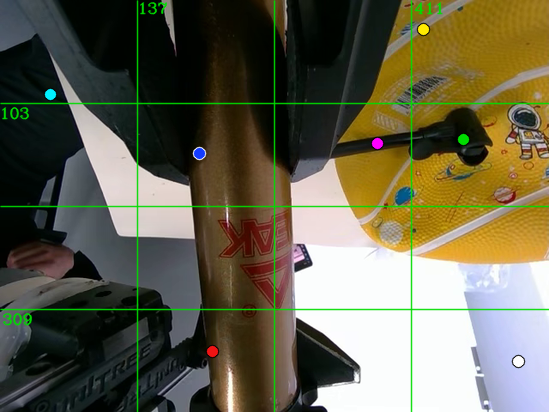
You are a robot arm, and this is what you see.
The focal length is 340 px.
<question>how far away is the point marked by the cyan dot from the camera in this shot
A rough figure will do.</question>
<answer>Roughly 0.59 metres from the viewpoint.</answer>
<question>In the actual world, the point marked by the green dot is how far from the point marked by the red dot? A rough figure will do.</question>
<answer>Approximately 0.15 metres.</answer>
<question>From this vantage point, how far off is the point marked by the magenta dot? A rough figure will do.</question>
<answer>Somewhere near 0.19 metres.</answer>
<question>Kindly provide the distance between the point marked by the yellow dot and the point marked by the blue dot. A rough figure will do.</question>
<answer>0.12 metres or so.</answer>
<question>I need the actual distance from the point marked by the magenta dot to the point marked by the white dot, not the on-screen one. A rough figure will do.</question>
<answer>roughly 0.83 metres</answer>
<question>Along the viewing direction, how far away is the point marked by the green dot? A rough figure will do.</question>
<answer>It's 0.17 metres away.</answer>
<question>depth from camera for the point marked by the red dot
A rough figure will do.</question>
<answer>It's roughly 0.10 metres from the lens.</answer>
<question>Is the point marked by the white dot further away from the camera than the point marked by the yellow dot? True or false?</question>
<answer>True.</answer>
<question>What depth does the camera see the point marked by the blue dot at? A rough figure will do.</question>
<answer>Maybe 0.08 metres.</answer>
